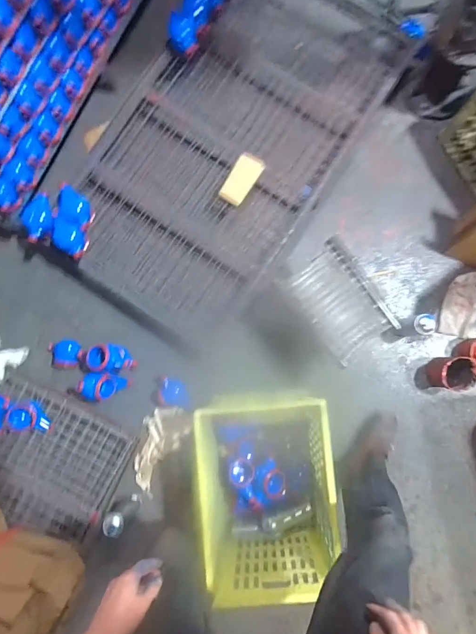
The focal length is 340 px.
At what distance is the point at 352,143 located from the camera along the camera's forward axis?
1.096m

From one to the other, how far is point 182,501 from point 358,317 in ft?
2.902

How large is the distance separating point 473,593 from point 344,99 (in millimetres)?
1655

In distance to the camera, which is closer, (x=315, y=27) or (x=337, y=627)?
(x=337, y=627)

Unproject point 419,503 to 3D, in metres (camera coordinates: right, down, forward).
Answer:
(0.592, 0.608, 1.065)

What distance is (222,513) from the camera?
109.3cm

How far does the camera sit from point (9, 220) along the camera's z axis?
3.691ft

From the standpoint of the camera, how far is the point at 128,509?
112.3 cm

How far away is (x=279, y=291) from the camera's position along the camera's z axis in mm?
964

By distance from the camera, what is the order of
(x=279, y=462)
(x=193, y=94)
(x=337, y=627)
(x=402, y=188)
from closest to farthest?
(x=337, y=627), (x=279, y=462), (x=193, y=94), (x=402, y=188)

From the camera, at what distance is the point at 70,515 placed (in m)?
1.079

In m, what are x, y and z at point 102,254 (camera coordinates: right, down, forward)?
(-0.450, -0.206, 1.171)

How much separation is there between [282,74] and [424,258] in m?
0.763

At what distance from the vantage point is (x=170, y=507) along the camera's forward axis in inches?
46.64

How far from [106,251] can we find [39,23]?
582 millimetres

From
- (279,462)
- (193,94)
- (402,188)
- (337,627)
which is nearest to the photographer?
(337,627)

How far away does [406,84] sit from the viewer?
116.7 centimetres

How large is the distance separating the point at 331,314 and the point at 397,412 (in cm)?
46.7

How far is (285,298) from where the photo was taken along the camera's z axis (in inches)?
38.10

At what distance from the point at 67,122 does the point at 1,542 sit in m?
1.264

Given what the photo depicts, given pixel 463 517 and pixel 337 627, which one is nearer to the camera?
pixel 337 627

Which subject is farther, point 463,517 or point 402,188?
point 402,188

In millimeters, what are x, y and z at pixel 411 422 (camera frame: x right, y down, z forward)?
(581, 356, 1109)
